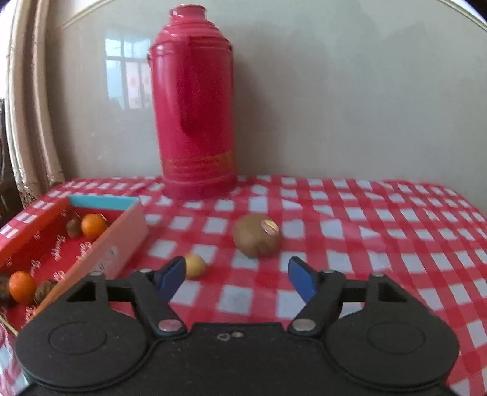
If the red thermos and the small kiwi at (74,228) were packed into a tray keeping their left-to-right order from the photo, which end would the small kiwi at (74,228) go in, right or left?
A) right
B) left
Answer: B) left
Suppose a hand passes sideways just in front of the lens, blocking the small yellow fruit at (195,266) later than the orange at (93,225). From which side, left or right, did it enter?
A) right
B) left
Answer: B) left
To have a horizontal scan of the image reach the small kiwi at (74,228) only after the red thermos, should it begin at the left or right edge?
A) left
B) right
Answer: B) right
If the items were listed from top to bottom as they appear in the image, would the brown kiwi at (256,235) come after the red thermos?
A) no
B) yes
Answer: B) yes
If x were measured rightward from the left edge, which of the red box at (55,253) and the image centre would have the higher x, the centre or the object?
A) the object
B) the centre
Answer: B) the centre
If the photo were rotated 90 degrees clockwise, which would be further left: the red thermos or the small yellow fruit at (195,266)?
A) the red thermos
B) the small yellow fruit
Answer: B) the small yellow fruit
